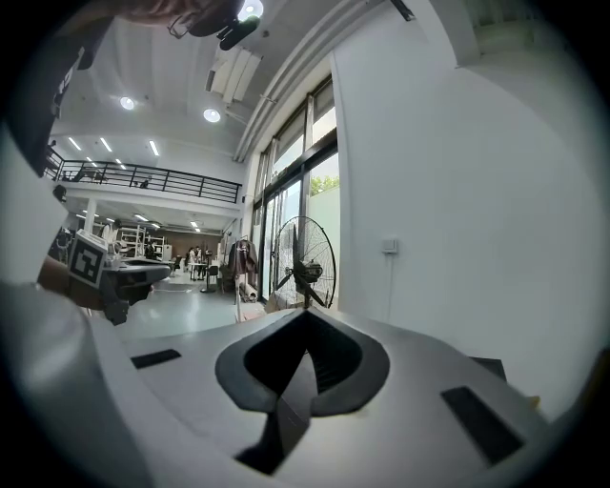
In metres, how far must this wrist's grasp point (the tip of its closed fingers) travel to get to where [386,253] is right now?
0.859

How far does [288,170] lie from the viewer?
2.435m

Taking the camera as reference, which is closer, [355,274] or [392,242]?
[392,242]

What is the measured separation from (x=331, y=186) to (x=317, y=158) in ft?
1.887

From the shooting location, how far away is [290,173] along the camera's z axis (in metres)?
2.390

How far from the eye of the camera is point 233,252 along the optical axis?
10.790 ft

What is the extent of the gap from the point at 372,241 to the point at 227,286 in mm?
4127

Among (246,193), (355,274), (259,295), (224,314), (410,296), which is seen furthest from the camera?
(246,193)

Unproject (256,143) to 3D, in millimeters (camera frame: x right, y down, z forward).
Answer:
(-1603, -2941, 3869)

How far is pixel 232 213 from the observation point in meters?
4.534

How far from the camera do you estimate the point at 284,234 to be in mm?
2488

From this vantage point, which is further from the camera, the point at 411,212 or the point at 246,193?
the point at 246,193

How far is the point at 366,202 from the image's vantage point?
957 mm

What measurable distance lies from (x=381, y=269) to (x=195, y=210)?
16.828 feet

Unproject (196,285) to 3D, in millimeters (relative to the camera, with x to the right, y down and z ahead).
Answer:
(-3361, 1423, 3595)

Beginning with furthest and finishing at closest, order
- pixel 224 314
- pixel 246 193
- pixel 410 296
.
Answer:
pixel 246 193, pixel 224 314, pixel 410 296

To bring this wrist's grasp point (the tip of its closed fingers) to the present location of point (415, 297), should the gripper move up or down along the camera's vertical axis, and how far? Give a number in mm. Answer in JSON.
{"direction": "down", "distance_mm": 272}

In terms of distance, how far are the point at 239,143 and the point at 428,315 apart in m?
5.638

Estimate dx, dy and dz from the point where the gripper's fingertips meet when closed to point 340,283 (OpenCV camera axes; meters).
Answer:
(0.244, 0.282, 0.918)

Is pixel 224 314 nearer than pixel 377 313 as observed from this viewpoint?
No

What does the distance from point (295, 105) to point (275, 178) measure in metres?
1.914

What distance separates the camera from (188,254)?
13.701 ft

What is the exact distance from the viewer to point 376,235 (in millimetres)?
878

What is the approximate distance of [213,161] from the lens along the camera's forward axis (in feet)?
13.514

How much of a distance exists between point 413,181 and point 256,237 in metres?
3.636

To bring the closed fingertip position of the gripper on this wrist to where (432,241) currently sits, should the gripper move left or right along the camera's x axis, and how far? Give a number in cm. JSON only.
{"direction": "right", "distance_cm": 64.6}

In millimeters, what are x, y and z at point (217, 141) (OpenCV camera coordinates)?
(-3108, -3313, 3913)
